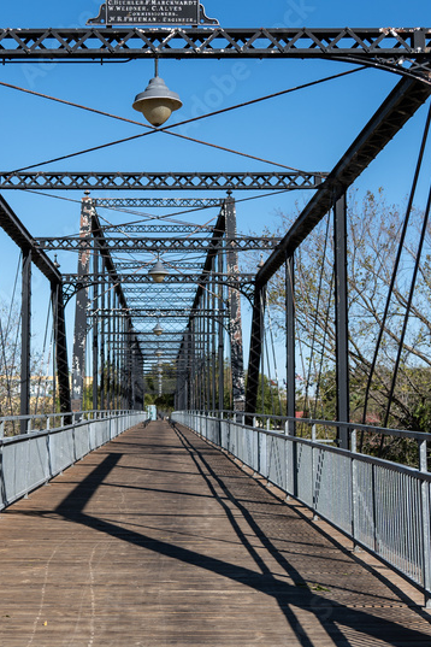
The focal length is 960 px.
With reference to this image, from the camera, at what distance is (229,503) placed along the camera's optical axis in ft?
45.3

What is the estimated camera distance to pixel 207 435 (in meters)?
35.0

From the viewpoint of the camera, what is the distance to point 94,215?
3276 centimetres

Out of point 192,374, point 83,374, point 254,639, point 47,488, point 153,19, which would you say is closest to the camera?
point 254,639

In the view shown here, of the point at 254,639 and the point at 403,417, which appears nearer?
the point at 254,639

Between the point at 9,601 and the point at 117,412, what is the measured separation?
1365 inches

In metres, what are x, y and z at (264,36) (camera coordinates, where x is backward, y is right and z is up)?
(-10.65, 0.55, 3.20)

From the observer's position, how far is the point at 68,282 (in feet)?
106

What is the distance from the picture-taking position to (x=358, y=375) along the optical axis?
33638 millimetres

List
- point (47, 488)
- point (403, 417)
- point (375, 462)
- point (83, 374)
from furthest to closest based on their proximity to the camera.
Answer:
1. point (83, 374)
2. point (403, 417)
3. point (47, 488)
4. point (375, 462)

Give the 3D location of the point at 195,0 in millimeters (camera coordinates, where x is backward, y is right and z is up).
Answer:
(-10704, -221, 3648)

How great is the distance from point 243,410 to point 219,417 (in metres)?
1.28

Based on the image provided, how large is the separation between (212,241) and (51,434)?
11.3 metres

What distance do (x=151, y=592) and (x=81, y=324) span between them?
27583 mm

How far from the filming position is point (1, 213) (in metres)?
19.3

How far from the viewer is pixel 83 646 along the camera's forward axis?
6.04 metres

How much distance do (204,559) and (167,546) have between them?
85 centimetres

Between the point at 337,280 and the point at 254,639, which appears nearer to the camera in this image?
the point at 254,639

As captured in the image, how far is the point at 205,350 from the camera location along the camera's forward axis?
59.8m

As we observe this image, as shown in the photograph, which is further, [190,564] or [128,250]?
[128,250]

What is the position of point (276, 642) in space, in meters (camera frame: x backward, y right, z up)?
(-6.19, 0.37, -1.99)

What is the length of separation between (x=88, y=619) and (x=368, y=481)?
3193mm

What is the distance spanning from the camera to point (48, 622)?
666 cm
